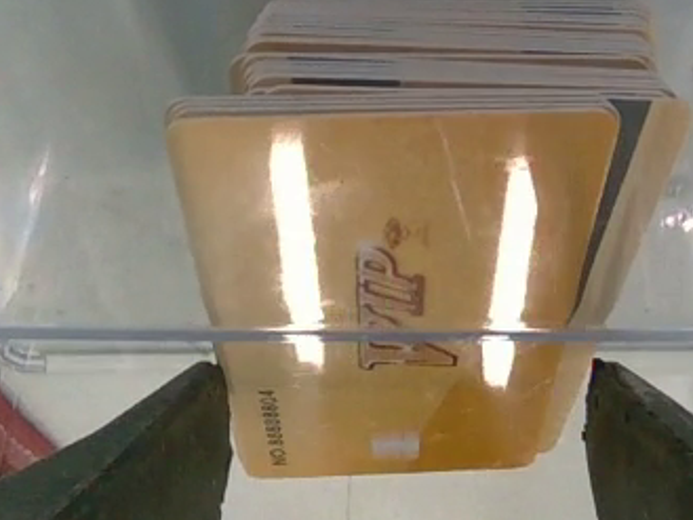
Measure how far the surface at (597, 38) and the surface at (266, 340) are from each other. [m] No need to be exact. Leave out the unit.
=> 0.06
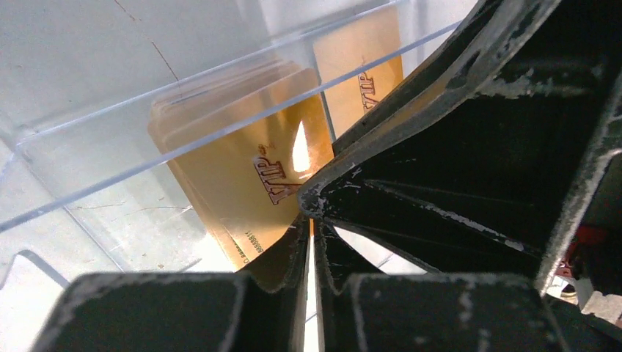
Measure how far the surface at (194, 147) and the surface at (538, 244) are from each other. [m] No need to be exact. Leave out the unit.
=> 0.10
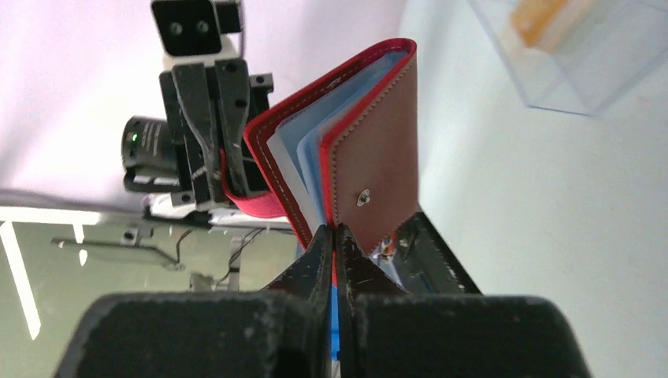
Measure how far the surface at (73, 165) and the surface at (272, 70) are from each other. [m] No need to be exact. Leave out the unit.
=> 0.53
